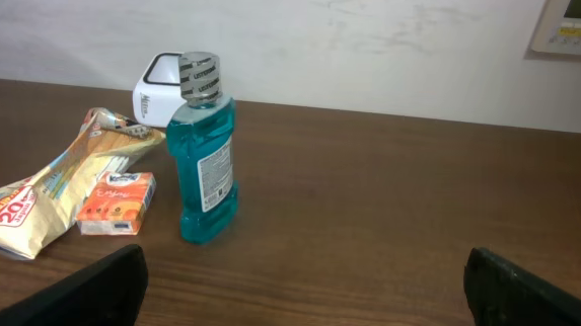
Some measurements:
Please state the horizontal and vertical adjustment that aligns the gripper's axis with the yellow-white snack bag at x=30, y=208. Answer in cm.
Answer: The gripper should go 24.2 cm to the left and 10.1 cm down.
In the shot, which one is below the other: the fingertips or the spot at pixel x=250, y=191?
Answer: The fingertips appear below the spot at pixel x=250, y=191 in the shot.
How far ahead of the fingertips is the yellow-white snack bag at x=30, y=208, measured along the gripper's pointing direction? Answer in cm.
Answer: I'd say 16.3 cm.
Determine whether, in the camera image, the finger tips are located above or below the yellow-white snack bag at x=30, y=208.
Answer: In the camera image, the finger tips are below the yellow-white snack bag at x=30, y=208.
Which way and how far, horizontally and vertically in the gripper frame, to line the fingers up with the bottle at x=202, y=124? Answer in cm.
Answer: Aligning the claw with the bottle at x=202, y=124 in the gripper frame takes 8.3 cm to the left and 2.5 cm down.
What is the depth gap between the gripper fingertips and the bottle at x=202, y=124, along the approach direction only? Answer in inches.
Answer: Estimated 6.8 in.
